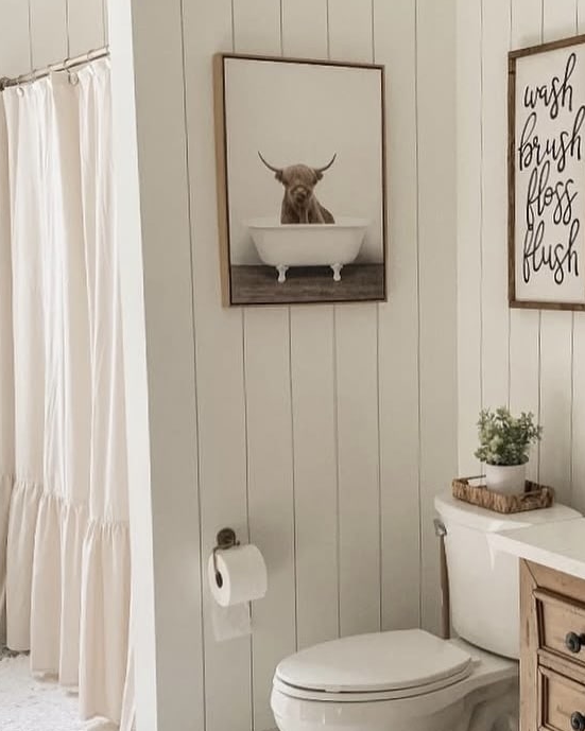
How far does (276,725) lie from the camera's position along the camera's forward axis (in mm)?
3137

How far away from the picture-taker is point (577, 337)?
9.65 feet

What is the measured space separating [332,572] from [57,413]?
1.06 m

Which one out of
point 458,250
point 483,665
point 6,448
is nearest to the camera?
point 483,665

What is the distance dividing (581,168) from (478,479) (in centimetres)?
80

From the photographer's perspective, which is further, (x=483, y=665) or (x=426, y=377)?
(x=426, y=377)

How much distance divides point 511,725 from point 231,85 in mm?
1639

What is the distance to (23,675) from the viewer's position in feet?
13.2

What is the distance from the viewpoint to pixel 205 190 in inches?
120

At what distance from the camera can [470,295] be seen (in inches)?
131

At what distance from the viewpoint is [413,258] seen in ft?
10.9

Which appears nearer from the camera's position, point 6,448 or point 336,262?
point 336,262

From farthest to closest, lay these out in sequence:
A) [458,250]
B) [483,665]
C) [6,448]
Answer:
[6,448]
[458,250]
[483,665]

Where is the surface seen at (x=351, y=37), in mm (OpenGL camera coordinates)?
(150, 817, -3203)

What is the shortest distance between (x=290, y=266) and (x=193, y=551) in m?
0.73

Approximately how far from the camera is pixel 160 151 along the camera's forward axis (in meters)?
2.98

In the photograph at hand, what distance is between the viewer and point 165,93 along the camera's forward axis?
298cm

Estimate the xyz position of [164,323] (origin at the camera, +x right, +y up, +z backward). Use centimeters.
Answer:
(-30, 10, -300)

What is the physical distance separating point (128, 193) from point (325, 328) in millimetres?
589

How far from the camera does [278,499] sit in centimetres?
317

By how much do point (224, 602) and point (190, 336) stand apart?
2.07 feet

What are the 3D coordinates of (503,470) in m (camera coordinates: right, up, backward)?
(0.49, -0.24, -2.92)
